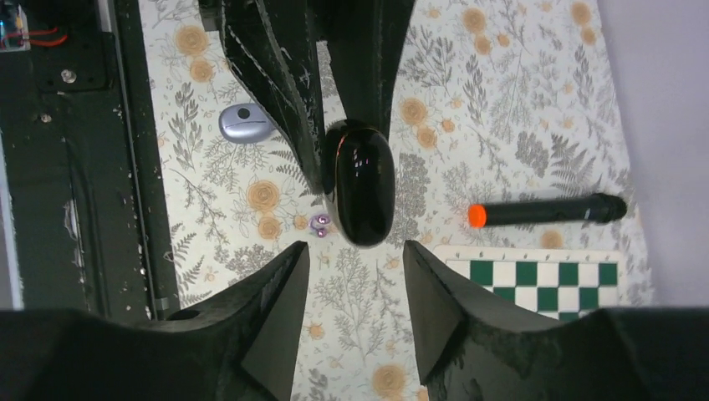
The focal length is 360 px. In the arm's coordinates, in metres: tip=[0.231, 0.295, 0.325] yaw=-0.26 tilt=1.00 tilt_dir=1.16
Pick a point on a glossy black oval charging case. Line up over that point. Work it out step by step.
Glossy black oval charging case: pixel (358, 160)
Going straight down, the gripper lands at: (353, 248)
Error right in the image ≈ -0.002 m
Error up in the image ≈ 0.034 m
Image right, in the arm's axes = (cos(yaw), sin(yaw)) = (cos(-0.26), sin(-0.26)) = (0.966, -0.257)
Image up, in the arm's axes = (-sin(yaw), cos(yaw)) = (0.257, 0.966)
Move = error right × image right + error up × image up = -0.002 × (0.966, -0.257) + 0.034 × (0.257, 0.966) = (0.007, 0.033) m
Goal = tip + move = (0.231, 0.295) + (0.007, 0.033) = (0.238, 0.328) m
Length of the move = √(0.007² + 0.033²) = 0.034 m
Lined up already (within 0.02 m)? 0.034 ≥ 0.02, so no
